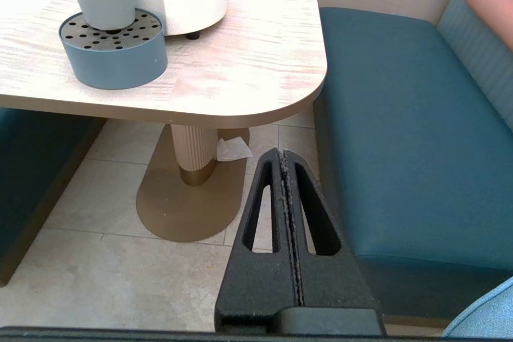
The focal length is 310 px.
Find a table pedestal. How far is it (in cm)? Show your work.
Position in the image: (185, 212)
Edges: (143, 177), (242, 188)
Size in pixels = √((242 − 143)² + (188 − 177)²) = 100 px
Physical size ≈ 37.8 cm
Depth = focal length × physical size / size in pixels = 310 × 37.8 / 100 = 117.2 cm
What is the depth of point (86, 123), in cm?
118.5
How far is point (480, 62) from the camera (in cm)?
97.9
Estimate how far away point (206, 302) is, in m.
0.903
